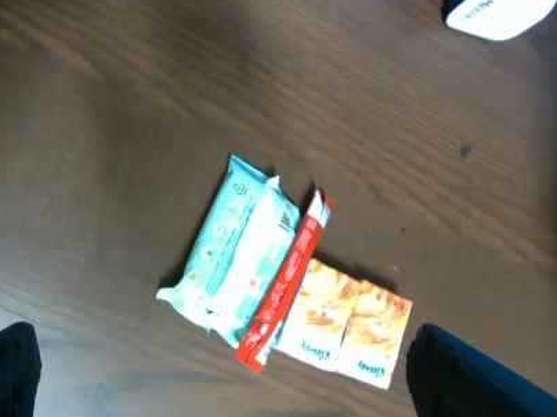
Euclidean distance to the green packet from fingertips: 24.4 cm.
